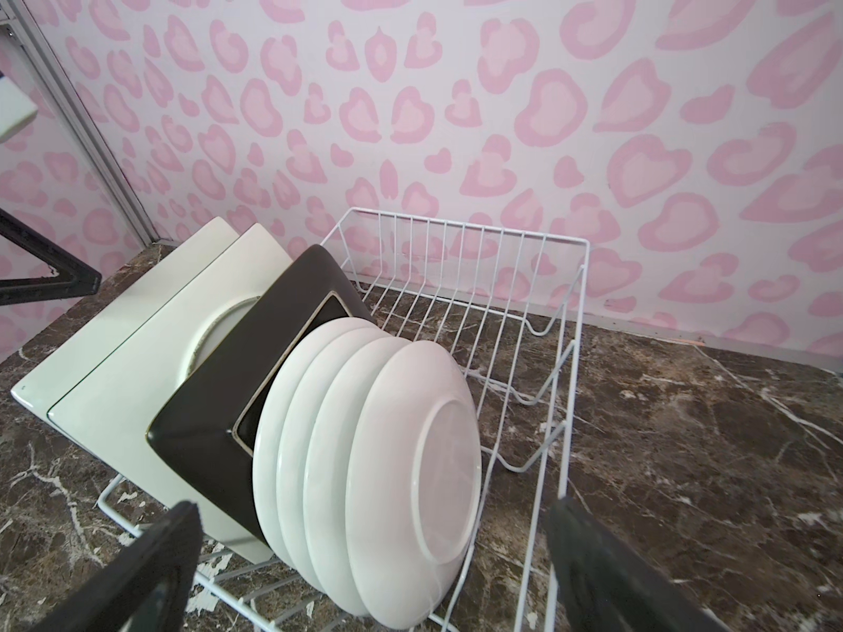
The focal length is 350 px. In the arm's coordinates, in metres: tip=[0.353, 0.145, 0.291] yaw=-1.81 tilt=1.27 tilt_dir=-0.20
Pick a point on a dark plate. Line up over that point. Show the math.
Dark plate: at (201, 433)
Spot straight below the gripper: below the picture
Offset right in the picture ~ -0.116 m
Offset up in the picture ~ 0.080 m
Picture right, in the arm's axes = (cos(yaw), sin(yaw)) = (cos(-1.81), sin(-1.81)) = (-0.237, -0.972)
Picture up, in the arm's axes = (-sin(yaw), cos(yaw)) = (0.972, -0.237)
Move = offset right * picture right + offset up * picture up = -0.116 * (-0.237, -0.972) + 0.080 * (0.972, -0.237) = (0.105, 0.094) m
Target = tip + move = (0.353, 0.145) + (0.105, 0.094) = (0.458, 0.239) m
Distance to move = sqrt(0.105**2 + 0.094**2) = 0.141 m
Lined up to begin with (within 0.02 m)? 0.141 >= 0.02, so no
